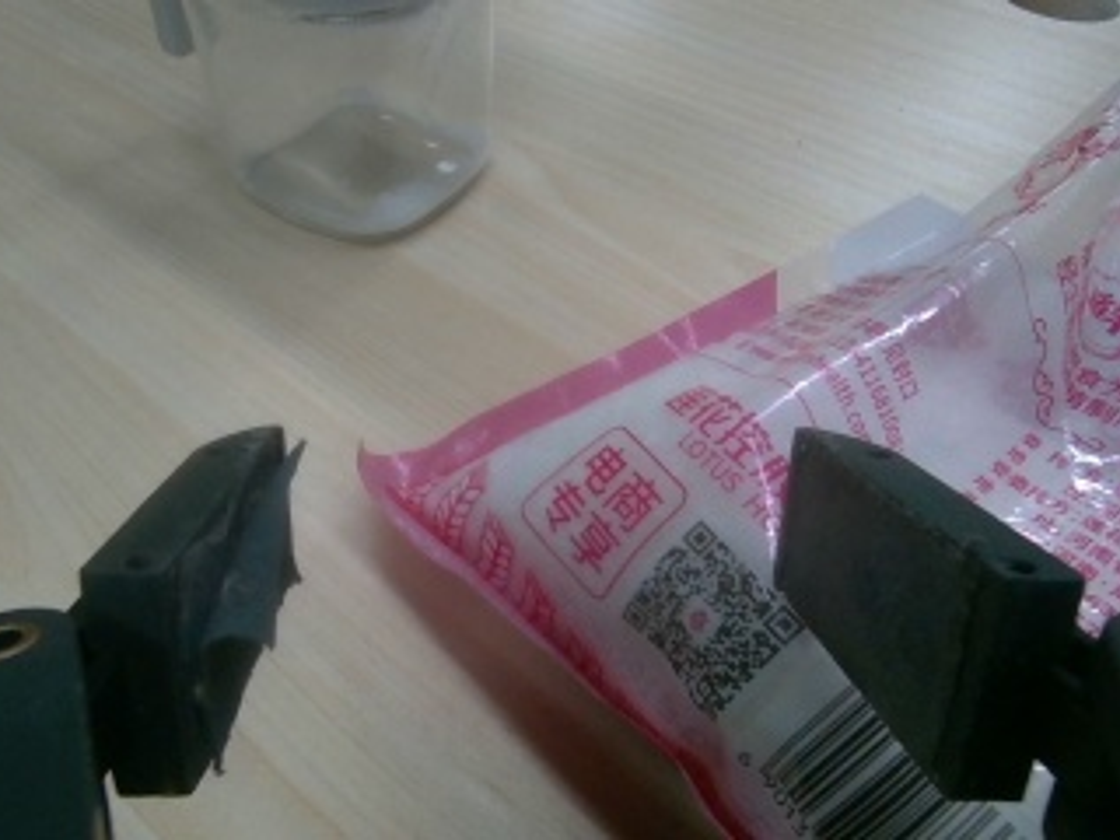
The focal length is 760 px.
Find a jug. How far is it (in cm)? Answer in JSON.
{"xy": [348, 78], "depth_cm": 19.1}
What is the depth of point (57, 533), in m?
0.17
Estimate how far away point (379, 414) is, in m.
0.19
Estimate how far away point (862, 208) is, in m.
0.24
